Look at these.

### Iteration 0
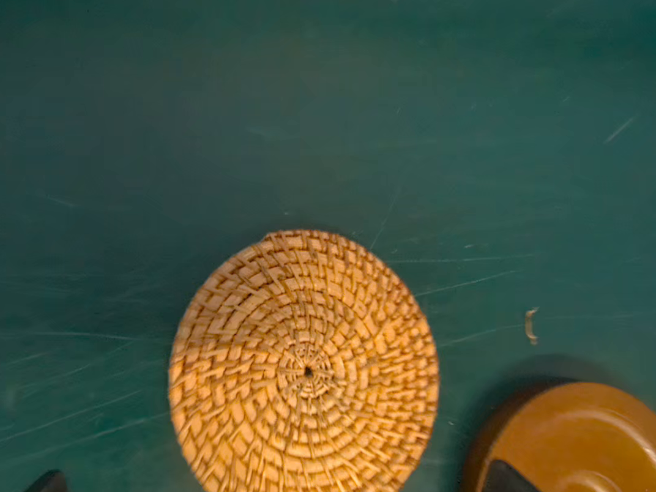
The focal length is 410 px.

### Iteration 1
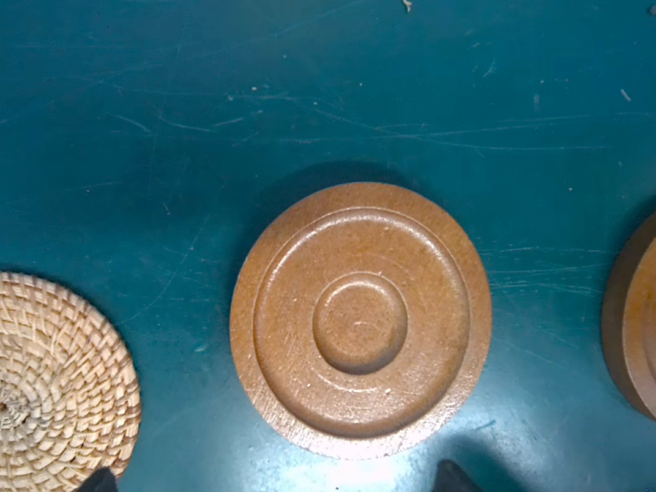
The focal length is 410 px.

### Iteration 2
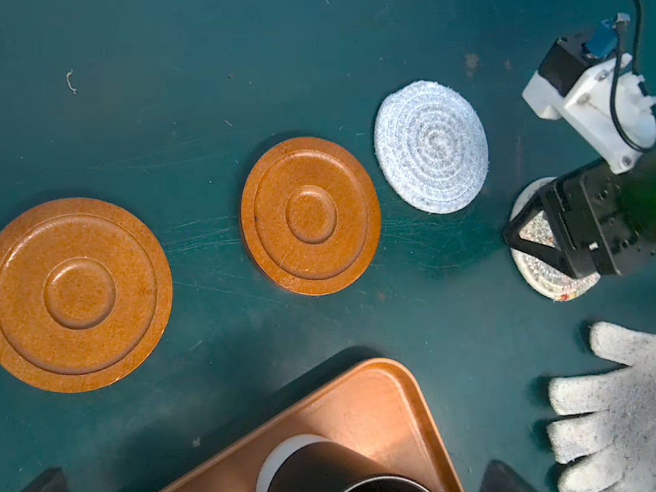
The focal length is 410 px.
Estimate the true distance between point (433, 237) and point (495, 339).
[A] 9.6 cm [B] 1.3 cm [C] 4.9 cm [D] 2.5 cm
A
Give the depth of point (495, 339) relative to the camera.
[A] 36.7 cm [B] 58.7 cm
A
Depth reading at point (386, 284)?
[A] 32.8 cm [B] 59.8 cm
A
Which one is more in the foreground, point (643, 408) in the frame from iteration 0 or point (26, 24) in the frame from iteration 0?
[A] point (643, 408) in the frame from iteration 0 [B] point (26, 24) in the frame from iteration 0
B
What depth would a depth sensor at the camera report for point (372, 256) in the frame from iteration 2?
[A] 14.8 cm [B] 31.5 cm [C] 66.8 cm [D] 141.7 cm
B
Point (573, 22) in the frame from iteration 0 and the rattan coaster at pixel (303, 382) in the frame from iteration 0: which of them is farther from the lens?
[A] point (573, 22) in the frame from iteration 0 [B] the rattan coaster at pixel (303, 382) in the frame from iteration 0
A
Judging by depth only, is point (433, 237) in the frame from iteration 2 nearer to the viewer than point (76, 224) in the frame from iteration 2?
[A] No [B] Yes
A
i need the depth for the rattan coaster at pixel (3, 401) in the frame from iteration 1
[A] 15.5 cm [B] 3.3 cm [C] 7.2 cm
A
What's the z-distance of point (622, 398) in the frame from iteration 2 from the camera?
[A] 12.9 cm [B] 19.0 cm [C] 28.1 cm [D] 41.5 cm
D
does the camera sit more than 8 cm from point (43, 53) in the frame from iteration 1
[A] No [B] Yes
B
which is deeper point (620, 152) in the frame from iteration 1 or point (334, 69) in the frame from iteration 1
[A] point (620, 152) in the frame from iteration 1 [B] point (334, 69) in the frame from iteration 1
A
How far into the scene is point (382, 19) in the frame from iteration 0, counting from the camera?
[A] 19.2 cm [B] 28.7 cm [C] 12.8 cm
A
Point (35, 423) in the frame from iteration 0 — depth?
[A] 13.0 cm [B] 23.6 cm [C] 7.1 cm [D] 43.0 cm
A
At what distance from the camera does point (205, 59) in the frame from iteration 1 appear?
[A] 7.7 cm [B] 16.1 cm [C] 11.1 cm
B
